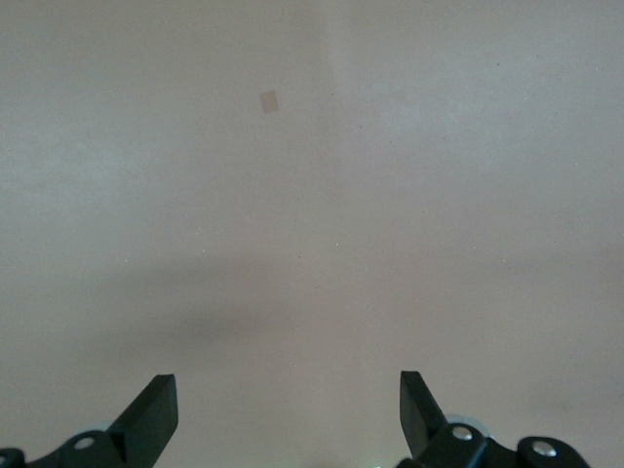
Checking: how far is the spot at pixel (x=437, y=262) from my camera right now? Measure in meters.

0.610 meters

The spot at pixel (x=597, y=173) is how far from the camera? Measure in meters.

0.588 meters

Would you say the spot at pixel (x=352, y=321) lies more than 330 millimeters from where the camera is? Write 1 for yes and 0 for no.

1

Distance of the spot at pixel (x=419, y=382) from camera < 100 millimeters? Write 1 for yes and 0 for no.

0

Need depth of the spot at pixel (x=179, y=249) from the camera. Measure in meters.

0.602 meters

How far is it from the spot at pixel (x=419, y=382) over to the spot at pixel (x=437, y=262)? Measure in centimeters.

49.5 centimeters

